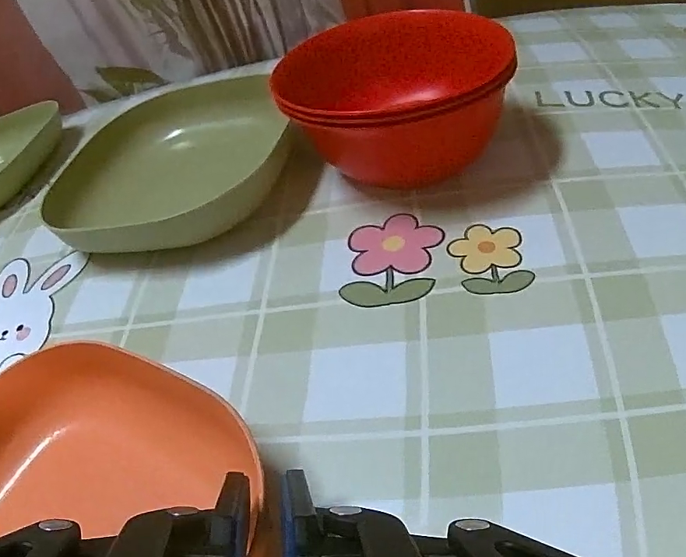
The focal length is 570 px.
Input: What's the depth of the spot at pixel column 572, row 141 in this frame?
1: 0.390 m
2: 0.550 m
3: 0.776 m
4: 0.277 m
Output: 4
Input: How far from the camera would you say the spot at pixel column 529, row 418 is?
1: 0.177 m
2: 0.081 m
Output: 1
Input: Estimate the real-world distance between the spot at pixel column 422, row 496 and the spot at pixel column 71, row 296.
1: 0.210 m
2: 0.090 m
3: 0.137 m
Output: 1
